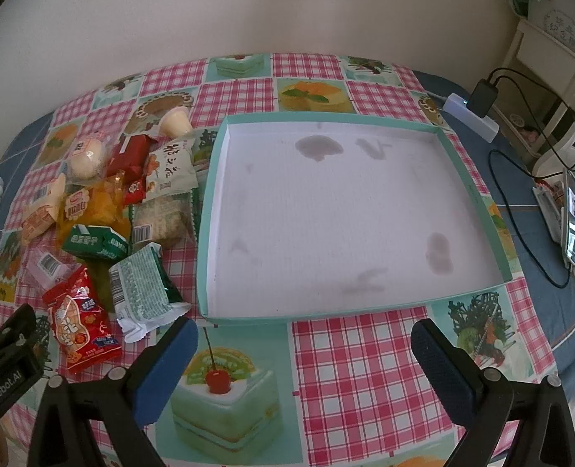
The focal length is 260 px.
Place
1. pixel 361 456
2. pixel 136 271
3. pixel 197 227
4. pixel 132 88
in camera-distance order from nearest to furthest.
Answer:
pixel 361 456 < pixel 136 271 < pixel 197 227 < pixel 132 88

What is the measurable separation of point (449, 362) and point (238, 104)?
385 mm

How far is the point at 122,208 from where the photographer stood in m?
0.237

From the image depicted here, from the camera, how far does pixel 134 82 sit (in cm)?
36.7

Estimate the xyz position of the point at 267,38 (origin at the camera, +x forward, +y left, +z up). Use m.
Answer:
(0.401, 0.045, 0.386)

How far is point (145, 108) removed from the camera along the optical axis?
346mm

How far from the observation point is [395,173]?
27.9 centimetres

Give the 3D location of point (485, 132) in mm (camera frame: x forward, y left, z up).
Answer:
(340, -358, 192)

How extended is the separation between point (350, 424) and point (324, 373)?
1.80 inches

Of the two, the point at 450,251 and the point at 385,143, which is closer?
the point at 450,251

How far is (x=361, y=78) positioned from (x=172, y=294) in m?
0.446

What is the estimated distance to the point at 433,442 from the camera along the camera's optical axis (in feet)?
0.415

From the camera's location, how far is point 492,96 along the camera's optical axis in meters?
0.290

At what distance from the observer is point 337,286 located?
8.34 inches

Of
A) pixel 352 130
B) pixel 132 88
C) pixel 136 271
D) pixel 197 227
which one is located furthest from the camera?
pixel 132 88

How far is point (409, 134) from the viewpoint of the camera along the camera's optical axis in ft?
1.009

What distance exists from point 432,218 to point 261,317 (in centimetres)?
20.6

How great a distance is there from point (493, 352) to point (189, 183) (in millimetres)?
358

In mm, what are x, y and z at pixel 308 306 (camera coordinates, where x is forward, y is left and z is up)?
(202, -17, -59)

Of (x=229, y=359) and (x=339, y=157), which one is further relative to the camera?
(x=339, y=157)

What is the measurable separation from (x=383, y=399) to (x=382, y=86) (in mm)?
464

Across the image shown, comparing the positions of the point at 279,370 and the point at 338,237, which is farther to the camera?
the point at 338,237

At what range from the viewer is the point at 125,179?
0.815 feet
